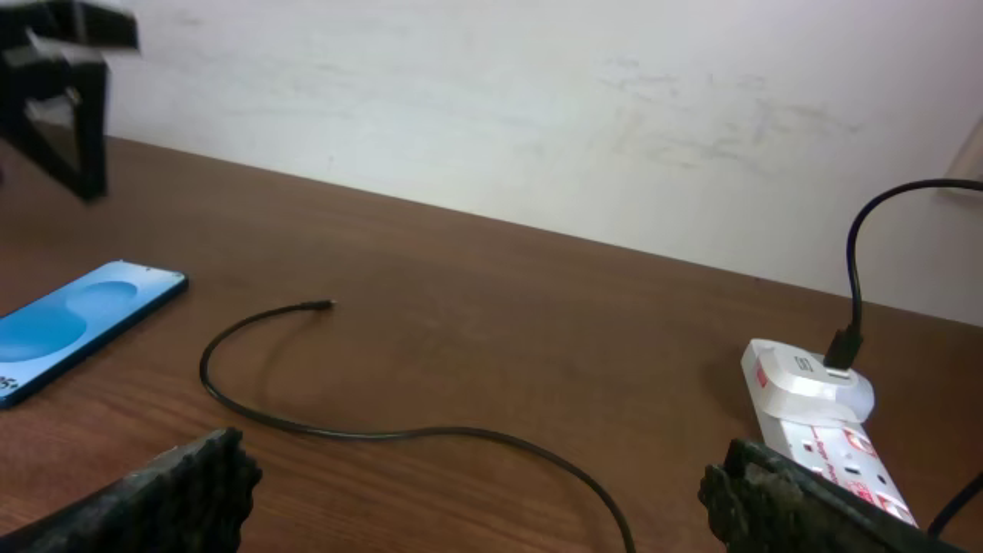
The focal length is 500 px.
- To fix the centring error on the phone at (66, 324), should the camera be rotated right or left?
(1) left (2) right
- 1
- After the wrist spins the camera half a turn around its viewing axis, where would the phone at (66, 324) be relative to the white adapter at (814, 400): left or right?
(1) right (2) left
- 1
